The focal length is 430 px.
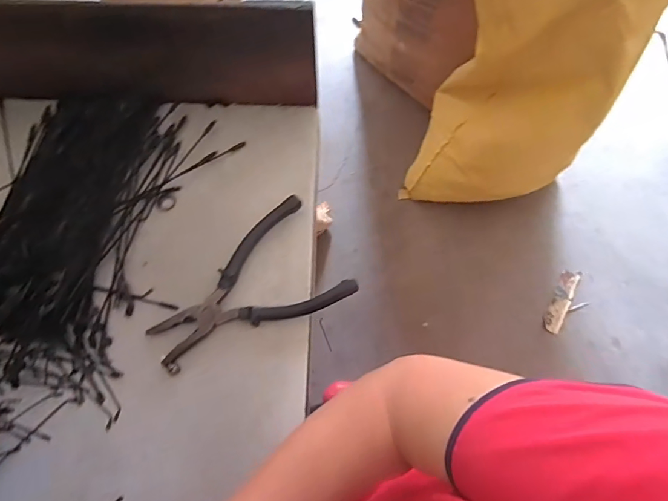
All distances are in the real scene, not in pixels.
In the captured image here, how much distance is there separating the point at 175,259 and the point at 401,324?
2.791ft

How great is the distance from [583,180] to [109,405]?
128.8 centimetres

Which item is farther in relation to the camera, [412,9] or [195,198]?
[412,9]

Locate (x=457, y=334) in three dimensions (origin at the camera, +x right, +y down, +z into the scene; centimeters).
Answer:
(33.2, 22.7, 116.9)

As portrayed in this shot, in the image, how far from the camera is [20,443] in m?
0.350

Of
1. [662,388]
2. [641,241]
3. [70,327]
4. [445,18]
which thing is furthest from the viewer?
[641,241]

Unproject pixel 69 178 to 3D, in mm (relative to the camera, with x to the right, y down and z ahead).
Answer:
(-247, -67, 404)

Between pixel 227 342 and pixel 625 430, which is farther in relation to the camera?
pixel 227 342

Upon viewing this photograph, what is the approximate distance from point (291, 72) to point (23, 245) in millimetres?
283

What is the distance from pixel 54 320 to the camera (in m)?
0.364

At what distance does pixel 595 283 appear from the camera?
46.72 inches

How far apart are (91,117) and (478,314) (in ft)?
3.348

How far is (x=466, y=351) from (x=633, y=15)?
80.6 centimetres

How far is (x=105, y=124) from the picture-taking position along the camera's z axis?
432 mm

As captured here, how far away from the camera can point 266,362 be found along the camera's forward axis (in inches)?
14.63

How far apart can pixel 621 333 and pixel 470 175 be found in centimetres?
57.9

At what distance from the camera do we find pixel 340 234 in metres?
1.192

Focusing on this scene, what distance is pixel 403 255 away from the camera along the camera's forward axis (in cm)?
119.2

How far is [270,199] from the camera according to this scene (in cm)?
42.2

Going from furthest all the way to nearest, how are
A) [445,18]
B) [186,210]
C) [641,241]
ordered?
[641,241] > [445,18] > [186,210]

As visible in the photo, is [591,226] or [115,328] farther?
[591,226]

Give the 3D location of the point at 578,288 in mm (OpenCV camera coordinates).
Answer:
(666, 105, 1183)

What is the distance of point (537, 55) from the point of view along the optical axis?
83.8 cm
